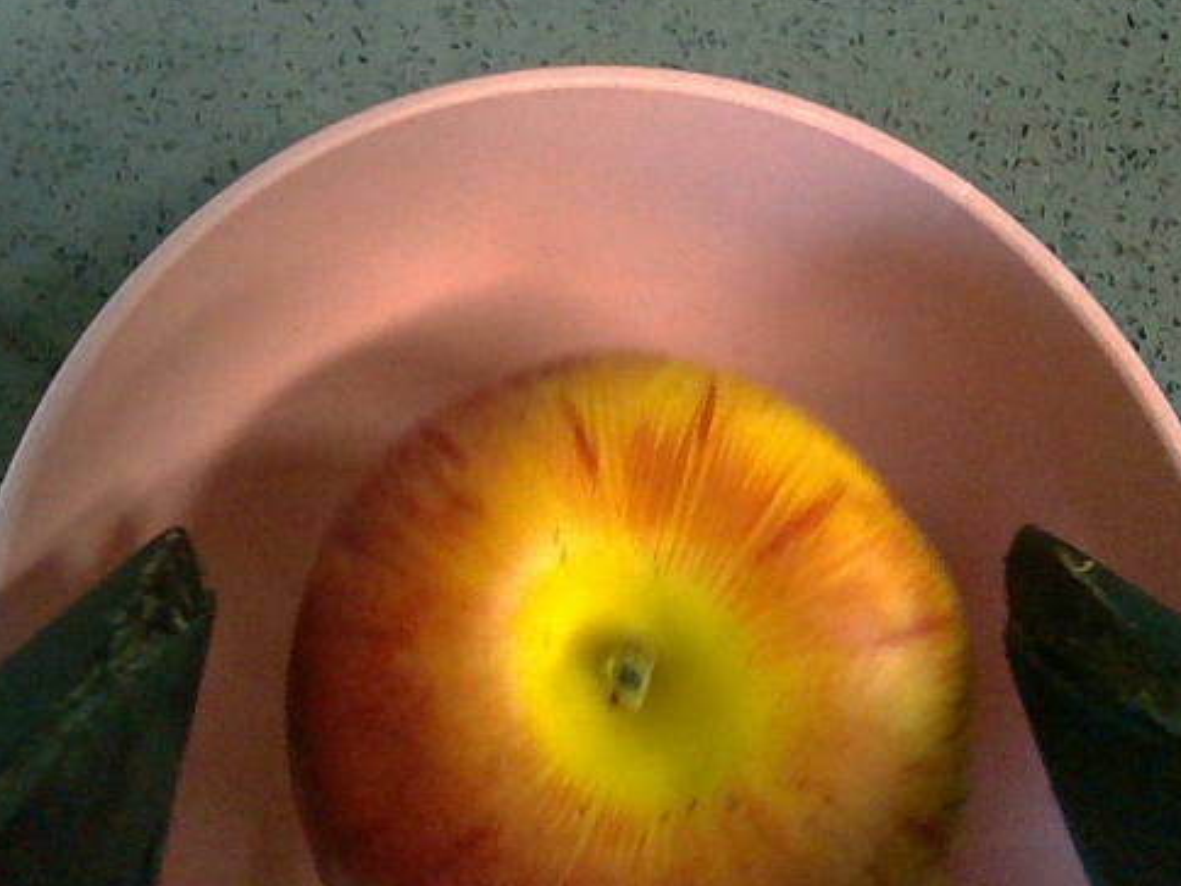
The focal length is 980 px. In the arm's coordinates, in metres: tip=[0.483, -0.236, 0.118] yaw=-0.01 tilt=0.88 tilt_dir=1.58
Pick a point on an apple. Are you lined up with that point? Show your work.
Apple: at (635, 660)
Going straight down, the gripper lands at: (582, 541)
Offset right in the picture ≈ 0.003 m
Offset up in the picture ≈ -0.012 m
Picture right, in the arm's axes = (cos(yaw), sin(yaw)) = (cos(-0.01), sin(-0.01)) = (1.000, -0.010)
Picture up, in the arm's axes = (-sin(yaw), cos(yaw)) = (0.010, 1.000)
Move = offset right × picture right + offset up × picture up = 0.003 × (1.000, -0.010) + (-0.012) × (0.010, 1.000) = (0.003, -0.012) m
Target = tip + move = (0.483, -0.236) + (0.003, -0.012) = (0.486, -0.248) m
Distance to move = √(0.003² + (-0.012)²) = 0.012 m
Lined up (within 0.02 m)? 0.012 < 0.02, so yes
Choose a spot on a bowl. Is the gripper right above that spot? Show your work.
Bowl: at (523, 225)
Going straight down, the gripper lands at: (582, 541)
Offset right in the picture ≈ -0.006 m
Offset up in the picture ≈ 0.045 m
Picture right, in the arm's axes = (cos(yaw), sin(yaw)) = (cos(-0.01), sin(-0.01)) = (1.000, -0.010)
Picture up, in the arm's axes = (-sin(yaw), cos(yaw)) = (0.010, 1.000)
Move = offset right × picture right + offset up × picture up = -0.006 × (1.000, -0.010) + 0.045 × (0.010, 1.000) = (-0.006, 0.045) m
Target = tip + move = (0.483, -0.236) + (-0.006, 0.045) = (0.477, -0.191) m
Distance to move = √((-0.006)² + 0.045²) = 0.045 m
Lined up (within 0.02 m)? 0.045 ≥ 0.02, so no
